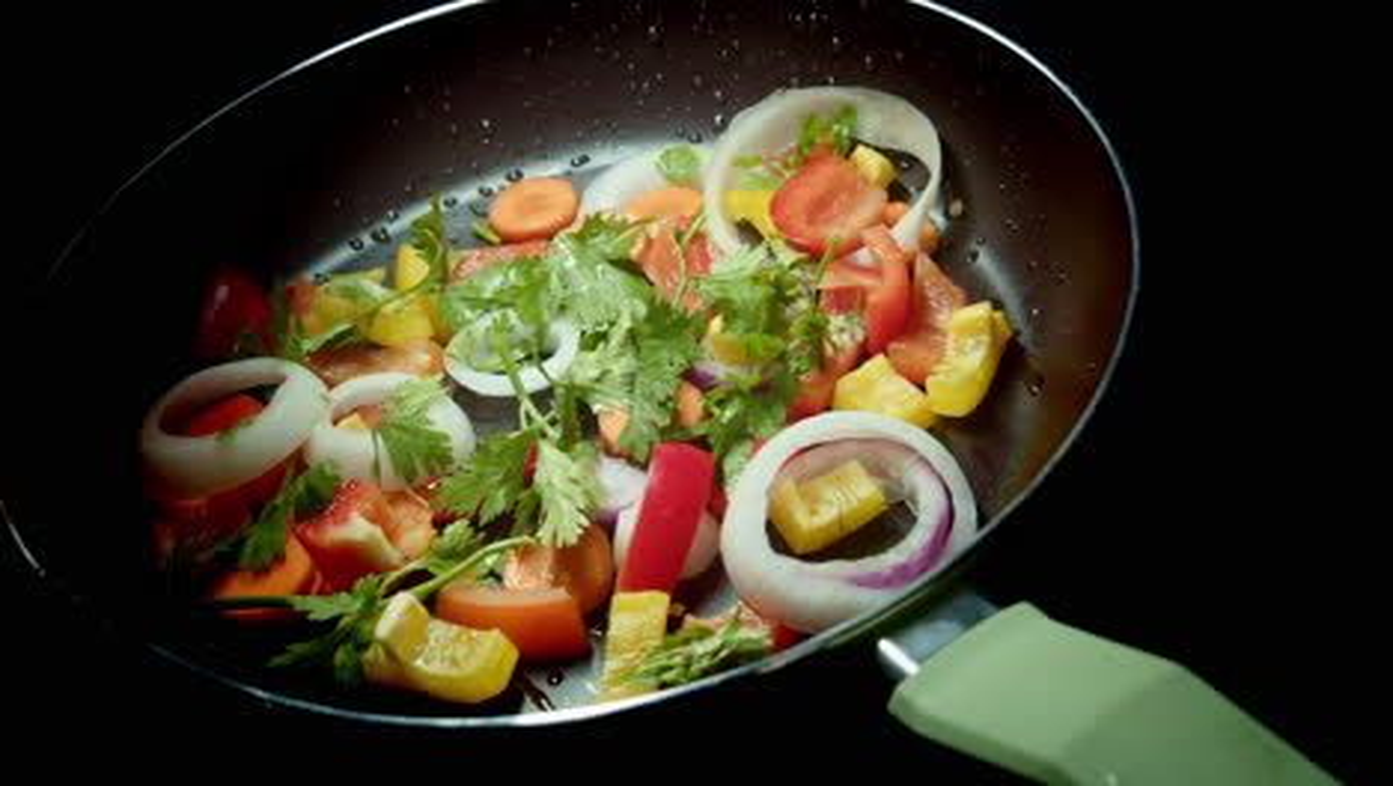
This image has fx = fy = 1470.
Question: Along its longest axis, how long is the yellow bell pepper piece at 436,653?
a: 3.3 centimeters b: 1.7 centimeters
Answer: a

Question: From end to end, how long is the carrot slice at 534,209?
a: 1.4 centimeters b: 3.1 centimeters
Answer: b

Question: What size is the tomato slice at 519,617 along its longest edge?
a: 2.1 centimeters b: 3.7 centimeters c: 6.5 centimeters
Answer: b

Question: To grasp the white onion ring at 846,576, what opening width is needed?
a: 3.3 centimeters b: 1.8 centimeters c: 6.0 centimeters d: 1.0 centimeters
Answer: c

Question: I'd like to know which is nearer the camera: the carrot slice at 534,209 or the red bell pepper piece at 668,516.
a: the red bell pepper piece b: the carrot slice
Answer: a

